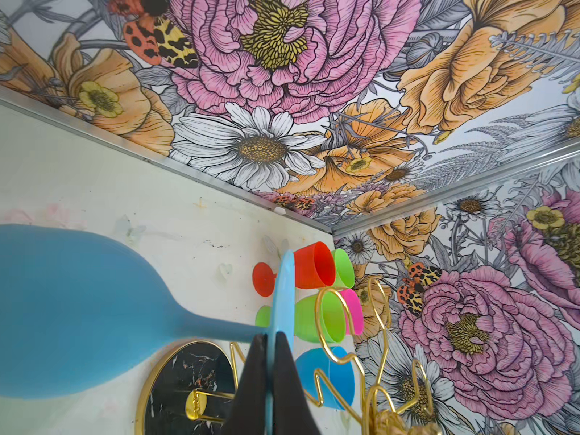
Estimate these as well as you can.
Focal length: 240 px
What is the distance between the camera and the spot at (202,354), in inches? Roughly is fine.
15 inches.
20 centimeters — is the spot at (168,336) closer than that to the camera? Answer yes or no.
Yes.
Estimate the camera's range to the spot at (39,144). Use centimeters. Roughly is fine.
31 centimeters.
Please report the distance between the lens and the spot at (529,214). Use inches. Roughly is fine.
28 inches.
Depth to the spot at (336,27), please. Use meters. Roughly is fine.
0.33 meters.
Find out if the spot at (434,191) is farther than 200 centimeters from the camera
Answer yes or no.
No.
